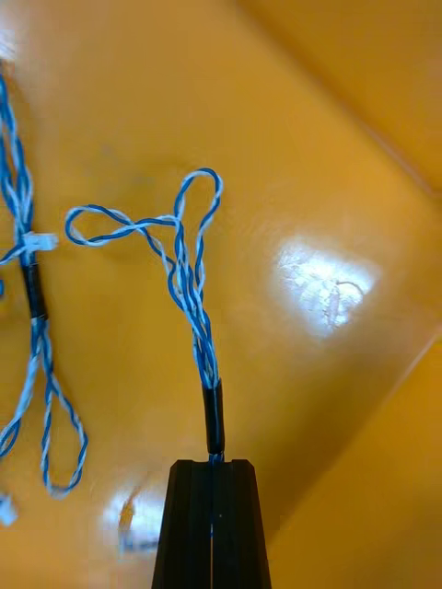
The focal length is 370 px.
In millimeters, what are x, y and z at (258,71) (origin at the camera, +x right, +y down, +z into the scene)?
(15, -72, 117)

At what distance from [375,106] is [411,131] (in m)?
0.01

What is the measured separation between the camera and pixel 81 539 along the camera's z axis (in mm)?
146

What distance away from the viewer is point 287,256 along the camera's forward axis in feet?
0.44

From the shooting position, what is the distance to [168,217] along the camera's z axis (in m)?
0.12

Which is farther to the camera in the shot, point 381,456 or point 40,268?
point 381,456

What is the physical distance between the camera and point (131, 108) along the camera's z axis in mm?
112

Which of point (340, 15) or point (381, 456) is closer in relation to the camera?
point (340, 15)

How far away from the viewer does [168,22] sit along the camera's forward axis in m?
0.11

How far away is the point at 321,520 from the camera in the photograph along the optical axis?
15.2 centimetres

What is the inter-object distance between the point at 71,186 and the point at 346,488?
0.16 m

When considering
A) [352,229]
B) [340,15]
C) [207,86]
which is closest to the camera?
[340,15]

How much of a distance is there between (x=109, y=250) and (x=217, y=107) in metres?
0.06

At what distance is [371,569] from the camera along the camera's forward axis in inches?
5.01

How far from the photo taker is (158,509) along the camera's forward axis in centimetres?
15.0

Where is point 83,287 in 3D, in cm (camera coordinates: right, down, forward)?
(-4.4, -0.2, 12.2)

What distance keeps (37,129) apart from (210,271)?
7.0 cm

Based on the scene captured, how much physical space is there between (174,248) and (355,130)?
7.6 centimetres

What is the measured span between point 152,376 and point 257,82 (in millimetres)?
108

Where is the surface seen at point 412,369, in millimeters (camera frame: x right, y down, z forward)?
(86, 33, 156)

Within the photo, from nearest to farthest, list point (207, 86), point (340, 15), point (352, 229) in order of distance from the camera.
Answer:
1. point (340, 15)
2. point (207, 86)
3. point (352, 229)

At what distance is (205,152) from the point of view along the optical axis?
120 millimetres
